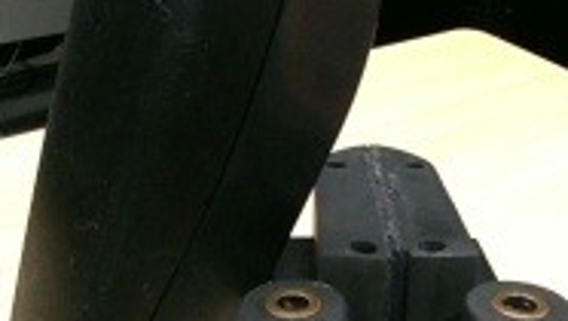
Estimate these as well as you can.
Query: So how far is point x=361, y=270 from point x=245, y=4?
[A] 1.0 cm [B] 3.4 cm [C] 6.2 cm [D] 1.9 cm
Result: [B]
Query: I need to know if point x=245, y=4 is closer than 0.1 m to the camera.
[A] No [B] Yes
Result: [B]
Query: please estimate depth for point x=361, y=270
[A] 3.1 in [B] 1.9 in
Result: [A]
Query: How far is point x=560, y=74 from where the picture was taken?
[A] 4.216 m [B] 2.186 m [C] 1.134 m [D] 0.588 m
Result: [D]
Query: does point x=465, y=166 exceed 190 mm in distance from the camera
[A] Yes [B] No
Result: [A]
